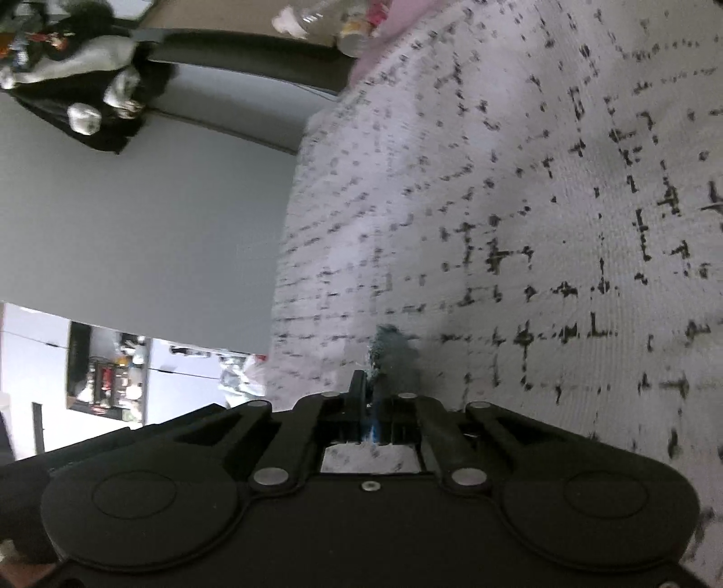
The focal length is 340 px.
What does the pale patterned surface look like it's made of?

It looks like woven fabric.

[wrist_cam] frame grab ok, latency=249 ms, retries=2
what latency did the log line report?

249 ms

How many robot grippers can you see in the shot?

There's one gripper, at the bottom.

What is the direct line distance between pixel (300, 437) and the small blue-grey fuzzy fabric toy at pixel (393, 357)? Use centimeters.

They're about 16.0 centimeters apart.

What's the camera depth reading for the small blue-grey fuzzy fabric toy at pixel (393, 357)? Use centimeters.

Somewhere near 22.9 centimeters.

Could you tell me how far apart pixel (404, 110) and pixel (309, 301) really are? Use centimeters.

Around 21.6 centimeters, point to point.

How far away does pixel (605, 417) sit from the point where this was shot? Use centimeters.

It's roughly 10.0 centimeters from the lens.

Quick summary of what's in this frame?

A black gripper is closing around a small blue-grey fuzzy item on a pale cloth with a dark dashed pattern, with a tilted, cluttered room visible at the left.

